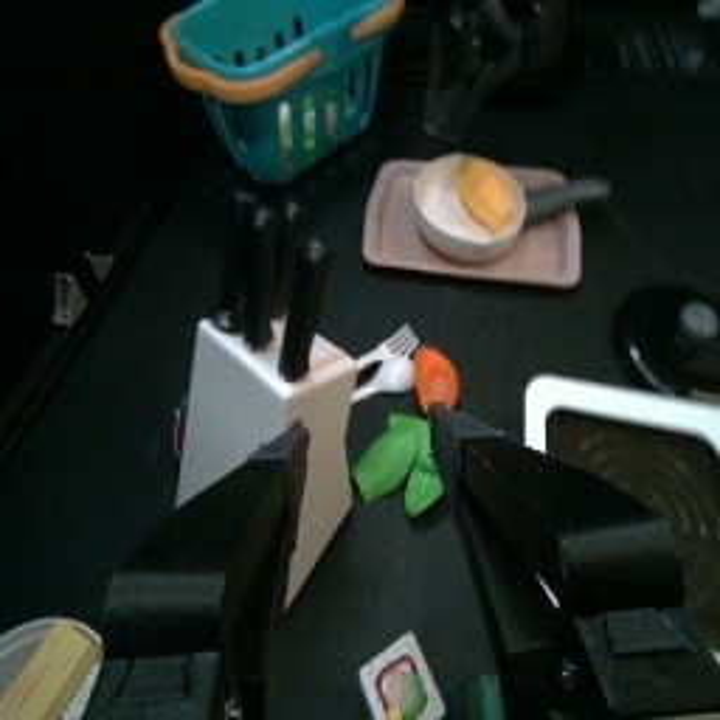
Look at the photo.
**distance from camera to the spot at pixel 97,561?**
34.5 centimeters.

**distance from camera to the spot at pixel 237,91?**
47.1 centimeters.

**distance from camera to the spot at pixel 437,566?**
33.6 centimeters.

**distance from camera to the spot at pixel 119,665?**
6.8 centimeters.

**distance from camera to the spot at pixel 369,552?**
34.2 centimeters.

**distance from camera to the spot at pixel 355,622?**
31.7 centimeters.

